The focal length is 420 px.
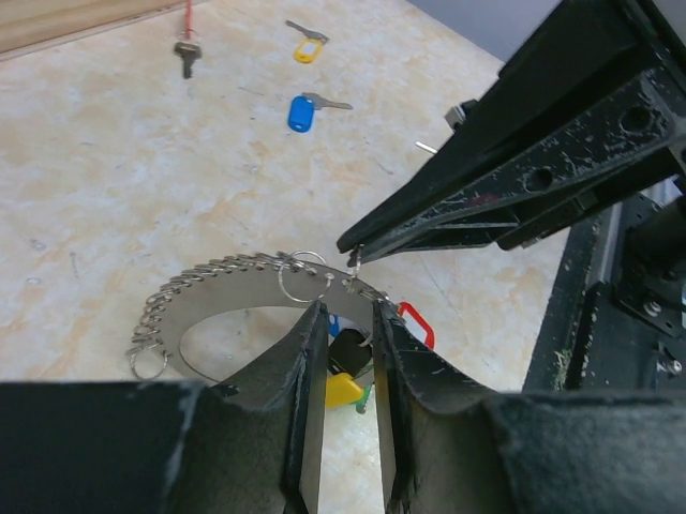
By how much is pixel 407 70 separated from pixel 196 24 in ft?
0.794

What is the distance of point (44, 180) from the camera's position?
274 mm

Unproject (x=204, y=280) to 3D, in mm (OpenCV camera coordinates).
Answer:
(-66, 10, 192)

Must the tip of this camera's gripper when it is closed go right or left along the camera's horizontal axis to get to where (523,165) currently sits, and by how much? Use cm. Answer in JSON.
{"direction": "right", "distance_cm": 6.0}

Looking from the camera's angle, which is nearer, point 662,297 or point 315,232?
point 315,232

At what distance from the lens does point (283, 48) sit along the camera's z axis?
0.449 m

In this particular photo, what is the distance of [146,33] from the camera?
0.391 meters

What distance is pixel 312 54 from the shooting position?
45.8cm

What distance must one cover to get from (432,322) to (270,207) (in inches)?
5.92

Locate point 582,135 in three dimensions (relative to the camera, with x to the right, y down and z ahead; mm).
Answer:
(76, -39, 134)

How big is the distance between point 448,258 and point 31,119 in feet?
1.089

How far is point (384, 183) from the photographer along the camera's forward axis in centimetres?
37.8

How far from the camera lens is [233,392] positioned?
2.76 inches

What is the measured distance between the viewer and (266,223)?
31.2 cm

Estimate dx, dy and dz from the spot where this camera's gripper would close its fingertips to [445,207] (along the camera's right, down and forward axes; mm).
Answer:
(36, -38, 11)

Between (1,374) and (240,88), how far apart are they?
292mm

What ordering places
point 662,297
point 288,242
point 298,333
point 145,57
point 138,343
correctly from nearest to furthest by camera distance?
point 298,333
point 138,343
point 288,242
point 145,57
point 662,297

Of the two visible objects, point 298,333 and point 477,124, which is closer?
point 298,333

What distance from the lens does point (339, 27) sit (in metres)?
0.513

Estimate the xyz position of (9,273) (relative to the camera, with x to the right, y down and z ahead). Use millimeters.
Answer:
(-193, 9, 236)

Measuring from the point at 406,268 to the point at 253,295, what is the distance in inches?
6.40

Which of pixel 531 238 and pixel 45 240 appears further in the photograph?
pixel 45 240

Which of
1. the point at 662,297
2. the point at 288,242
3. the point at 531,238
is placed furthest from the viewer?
the point at 662,297

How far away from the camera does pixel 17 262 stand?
0.240m

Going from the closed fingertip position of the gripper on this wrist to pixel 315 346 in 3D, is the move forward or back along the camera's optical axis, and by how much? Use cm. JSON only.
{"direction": "back", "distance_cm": 4.6}

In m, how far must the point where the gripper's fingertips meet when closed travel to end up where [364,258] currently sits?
0.032

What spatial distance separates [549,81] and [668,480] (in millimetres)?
136
